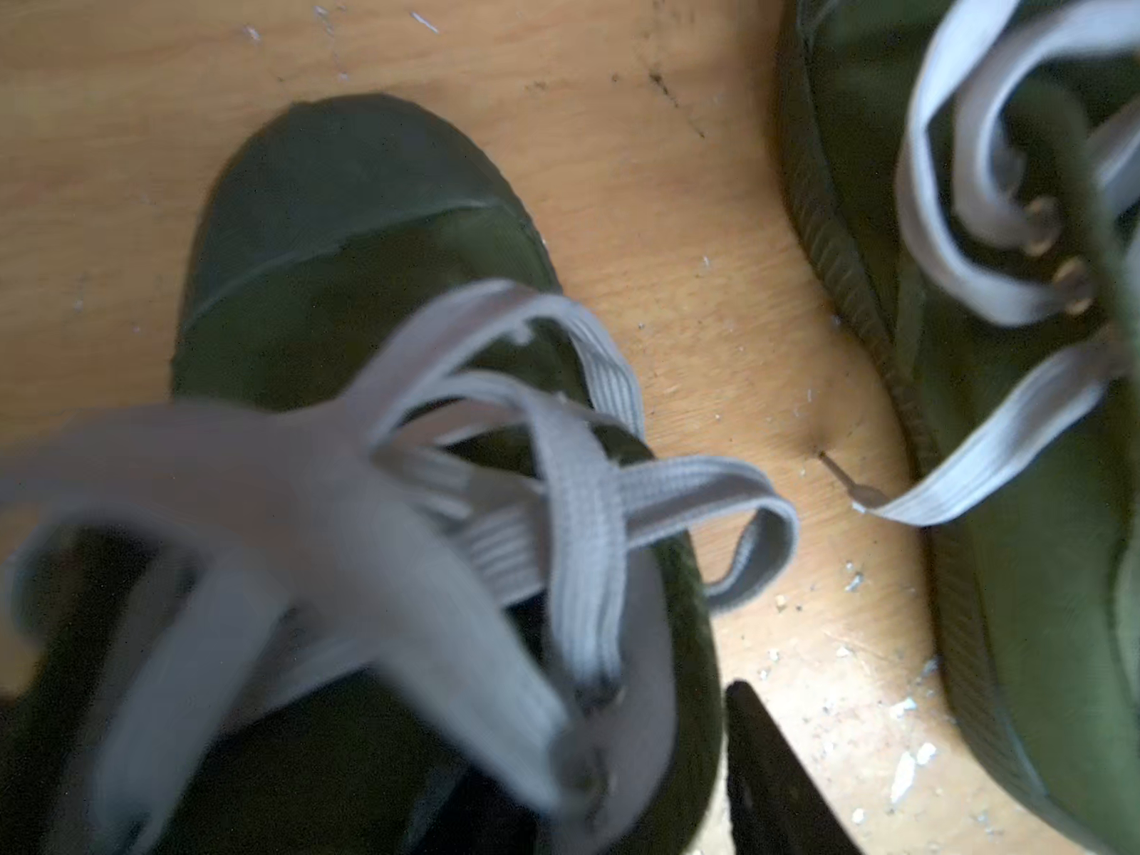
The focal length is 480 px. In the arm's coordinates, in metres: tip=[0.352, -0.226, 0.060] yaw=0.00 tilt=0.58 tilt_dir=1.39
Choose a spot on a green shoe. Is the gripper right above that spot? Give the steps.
Green shoe: pixel (1113, 636)
Going straight down, the gripper lands at: (600, 625)
Offset right in the image ≈ 0.108 m
Offset up in the image ≈ 0.009 m, after correcting for the viewing angle (in raw pixels, the point is below the landing spot)
Image right, in the arm's axes = (cos(yaw), sin(yaw)) = (cos(0.00), sin(0.00)) = (1.000, 0.000)
Image up, in the arm's axes = (-sin(yaw), cos(yaw)) = (0.000, 1.000)
Move = offset right × image right + offset up × image up = 0.108 × (1.000, 0.000) + 0.009 × (0.000, 1.000) = (0.108, 0.009) m
Goal = tip + move = (0.352, -0.226) + (0.108, 0.009) = (0.460, -0.217) m
Length of the move = √(0.108² + 0.009²) = 0.108 m
Lined up (within 0.02 m)? 0.108 ≥ 0.02, so no
